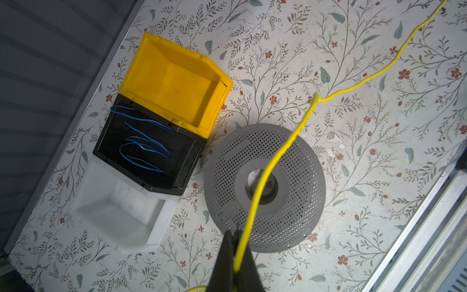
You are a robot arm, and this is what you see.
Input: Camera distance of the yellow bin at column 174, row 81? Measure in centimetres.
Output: Somewhere near 37.4 centimetres.
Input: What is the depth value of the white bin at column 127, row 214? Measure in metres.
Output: Somewhere near 0.377 metres.
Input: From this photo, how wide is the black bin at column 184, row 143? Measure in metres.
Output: About 0.119 metres.
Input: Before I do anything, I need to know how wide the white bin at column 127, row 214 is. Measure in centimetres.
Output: About 11.9 centimetres.
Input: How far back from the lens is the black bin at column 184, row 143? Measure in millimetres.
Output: Around 365 millimetres.
